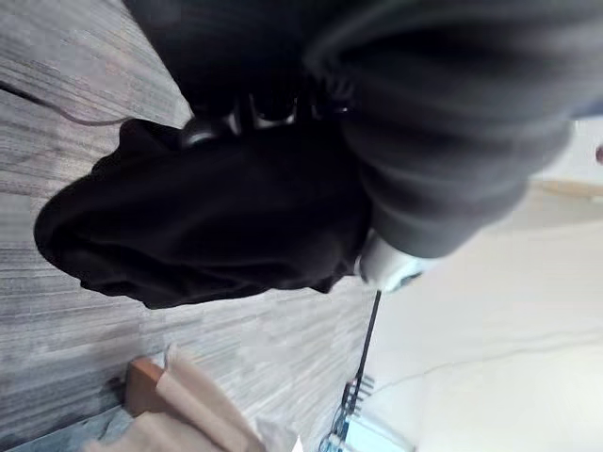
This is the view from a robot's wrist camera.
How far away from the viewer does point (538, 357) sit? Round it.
about 61 inches

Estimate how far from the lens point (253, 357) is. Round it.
about 50 inches

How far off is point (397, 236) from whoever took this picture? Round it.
about 3 inches

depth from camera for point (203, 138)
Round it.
about 3 inches

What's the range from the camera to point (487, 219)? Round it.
about 3 inches

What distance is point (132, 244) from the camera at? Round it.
about 4 inches

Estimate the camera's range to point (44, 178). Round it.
about 22 inches

